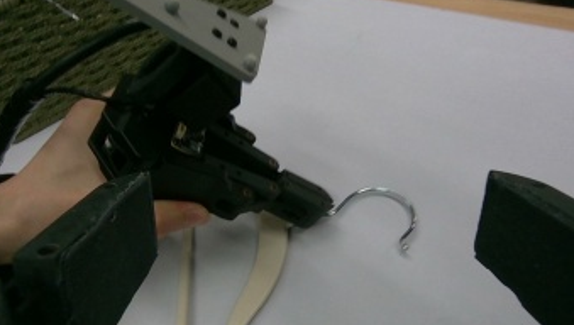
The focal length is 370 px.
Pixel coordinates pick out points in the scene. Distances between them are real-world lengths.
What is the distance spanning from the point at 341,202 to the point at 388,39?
229 mm

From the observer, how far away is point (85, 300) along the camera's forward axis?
0.063 meters

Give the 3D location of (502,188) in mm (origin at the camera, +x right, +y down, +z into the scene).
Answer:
(51, 6, 87)

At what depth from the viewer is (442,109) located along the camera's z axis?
0.999 ft

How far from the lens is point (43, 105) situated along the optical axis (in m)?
0.368

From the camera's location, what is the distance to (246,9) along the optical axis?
49.2cm

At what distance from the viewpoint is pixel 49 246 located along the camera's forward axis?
60 mm

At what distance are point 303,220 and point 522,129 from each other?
0.590 feet

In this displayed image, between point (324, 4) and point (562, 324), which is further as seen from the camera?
point (324, 4)

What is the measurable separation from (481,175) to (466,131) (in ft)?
0.150

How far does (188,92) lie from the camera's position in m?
0.170

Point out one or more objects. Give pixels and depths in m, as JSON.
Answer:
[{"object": "hook", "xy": [398, 198], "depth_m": 0.247}]

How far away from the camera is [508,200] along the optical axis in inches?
3.35

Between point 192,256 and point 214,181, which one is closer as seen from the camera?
point 214,181

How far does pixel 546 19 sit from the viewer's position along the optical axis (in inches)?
16.21

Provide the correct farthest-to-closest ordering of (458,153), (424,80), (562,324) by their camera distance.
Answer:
(424,80) > (458,153) > (562,324)

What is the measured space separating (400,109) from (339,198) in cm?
11.0

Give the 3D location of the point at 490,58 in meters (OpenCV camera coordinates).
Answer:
(0.190, -0.097, 0.345)
